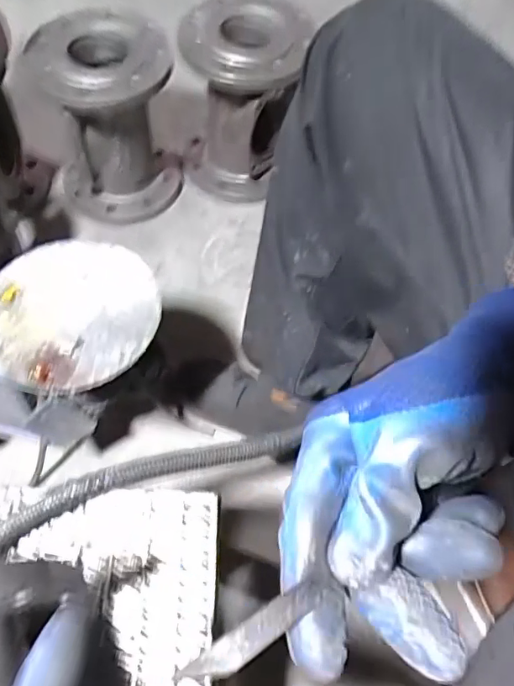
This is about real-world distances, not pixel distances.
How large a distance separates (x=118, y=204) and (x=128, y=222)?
0.031m

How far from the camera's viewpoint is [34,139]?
89.0 cm

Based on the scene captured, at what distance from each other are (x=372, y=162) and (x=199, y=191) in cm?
57.6

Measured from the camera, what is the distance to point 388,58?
0.376m

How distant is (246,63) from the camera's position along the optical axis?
744 millimetres

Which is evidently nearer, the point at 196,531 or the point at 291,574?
the point at 291,574

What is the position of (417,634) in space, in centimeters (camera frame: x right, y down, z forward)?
(6.2, 11.2, 19.9)

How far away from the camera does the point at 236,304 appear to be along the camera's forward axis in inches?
32.33

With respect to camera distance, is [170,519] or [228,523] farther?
[228,523]

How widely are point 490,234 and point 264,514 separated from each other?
41.6cm

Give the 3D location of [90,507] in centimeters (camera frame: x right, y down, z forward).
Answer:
(-14.5, 14.3, 44.4)

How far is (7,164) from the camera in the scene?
30.27 inches

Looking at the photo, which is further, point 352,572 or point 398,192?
point 398,192

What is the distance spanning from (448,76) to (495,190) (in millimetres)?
82

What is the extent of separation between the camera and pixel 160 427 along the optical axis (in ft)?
2.270

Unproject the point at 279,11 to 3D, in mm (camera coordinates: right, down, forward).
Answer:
(30, -473, 806)

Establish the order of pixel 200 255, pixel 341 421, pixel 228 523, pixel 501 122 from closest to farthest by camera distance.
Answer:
pixel 341 421, pixel 501 122, pixel 228 523, pixel 200 255

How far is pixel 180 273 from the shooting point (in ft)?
2.737

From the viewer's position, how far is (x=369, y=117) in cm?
38.8

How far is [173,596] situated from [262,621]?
0.255 metres

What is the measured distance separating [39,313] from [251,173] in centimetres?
53.5

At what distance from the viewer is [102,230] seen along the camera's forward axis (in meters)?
0.872

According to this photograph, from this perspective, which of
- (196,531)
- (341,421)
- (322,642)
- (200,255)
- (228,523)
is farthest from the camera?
(200,255)
